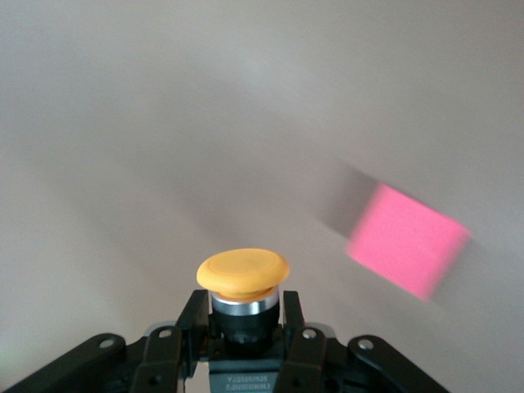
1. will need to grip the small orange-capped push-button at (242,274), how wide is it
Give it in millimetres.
36 millimetres or so.
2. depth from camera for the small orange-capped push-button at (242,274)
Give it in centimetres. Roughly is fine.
12 centimetres from the camera.
